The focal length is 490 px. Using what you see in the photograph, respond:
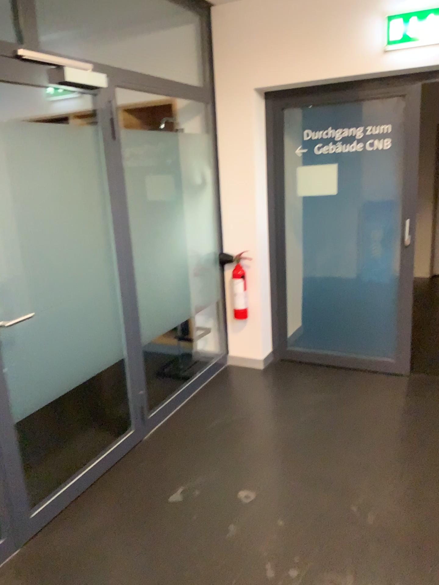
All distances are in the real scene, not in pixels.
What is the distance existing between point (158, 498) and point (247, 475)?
46 centimetres

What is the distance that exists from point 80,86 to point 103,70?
23 centimetres

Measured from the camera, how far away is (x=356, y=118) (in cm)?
333

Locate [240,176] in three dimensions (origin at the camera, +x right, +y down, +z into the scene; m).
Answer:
(0.16, -0.79, 3.55)

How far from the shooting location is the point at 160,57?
3.60m

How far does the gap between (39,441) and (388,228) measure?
2.65m

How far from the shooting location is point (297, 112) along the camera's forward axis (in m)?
3.93

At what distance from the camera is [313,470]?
2523 millimetres

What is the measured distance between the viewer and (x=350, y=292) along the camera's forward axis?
3684 mm

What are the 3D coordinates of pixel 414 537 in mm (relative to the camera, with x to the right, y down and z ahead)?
(814, 1046, 2053)

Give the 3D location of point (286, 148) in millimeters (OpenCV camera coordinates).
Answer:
(545, -1116, 3996)

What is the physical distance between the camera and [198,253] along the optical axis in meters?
3.82

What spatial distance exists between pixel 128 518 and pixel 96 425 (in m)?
0.99

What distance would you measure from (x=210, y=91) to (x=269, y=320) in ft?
5.66

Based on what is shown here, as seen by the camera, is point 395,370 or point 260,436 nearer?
point 260,436

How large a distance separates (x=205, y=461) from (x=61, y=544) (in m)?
0.83

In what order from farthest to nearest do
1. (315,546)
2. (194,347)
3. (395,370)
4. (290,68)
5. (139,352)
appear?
(194,347) → (395,370) → (290,68) → (139,352) → (315,546)

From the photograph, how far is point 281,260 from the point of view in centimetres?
384

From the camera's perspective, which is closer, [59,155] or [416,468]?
[59,155]

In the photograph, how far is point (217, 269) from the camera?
379cm

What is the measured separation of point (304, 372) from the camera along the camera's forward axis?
375 cm

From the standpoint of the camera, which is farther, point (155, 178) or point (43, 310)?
point (155, 178)

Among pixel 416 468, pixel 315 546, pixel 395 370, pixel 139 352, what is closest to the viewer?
pixel 315 546
